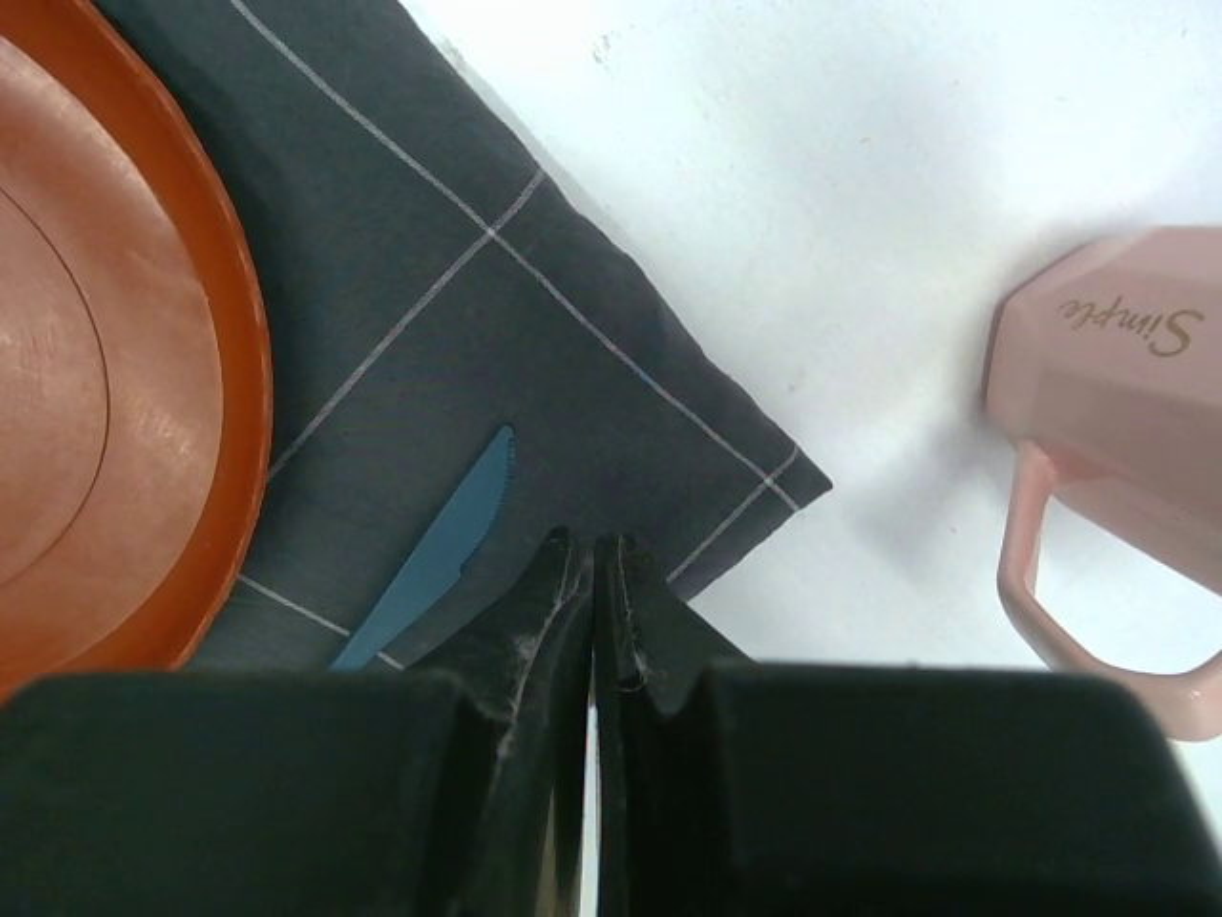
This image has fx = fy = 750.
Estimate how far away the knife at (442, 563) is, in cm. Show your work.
Real size ≈ 1.2 cm
Edge pixels: (417, 545), (459, 575)
Size in pixels = √((459 − 417)² + (575 − 545)²) = 52 px
Depth = focal length × real size / size in pixels = 750 × 1.2 / 52 = 17.3 cm
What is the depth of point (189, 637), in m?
0.148
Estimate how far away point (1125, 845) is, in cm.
2.9
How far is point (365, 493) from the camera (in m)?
0.169
